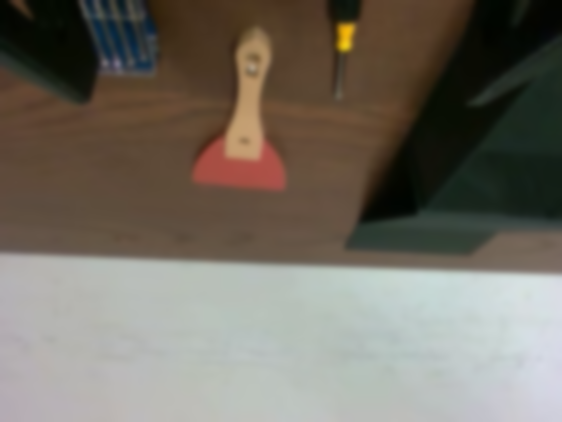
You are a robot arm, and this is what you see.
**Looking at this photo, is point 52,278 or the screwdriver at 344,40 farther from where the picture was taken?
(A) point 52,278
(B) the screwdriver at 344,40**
A

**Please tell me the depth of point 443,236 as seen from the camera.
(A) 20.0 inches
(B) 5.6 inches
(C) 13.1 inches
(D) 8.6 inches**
A

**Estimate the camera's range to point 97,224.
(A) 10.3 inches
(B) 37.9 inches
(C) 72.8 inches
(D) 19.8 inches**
D

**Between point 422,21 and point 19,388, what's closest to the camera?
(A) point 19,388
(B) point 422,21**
B

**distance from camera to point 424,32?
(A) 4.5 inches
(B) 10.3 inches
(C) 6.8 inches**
B

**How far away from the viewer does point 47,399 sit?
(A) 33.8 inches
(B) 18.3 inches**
B

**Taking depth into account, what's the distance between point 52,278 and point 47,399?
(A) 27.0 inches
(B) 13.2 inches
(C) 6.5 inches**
C

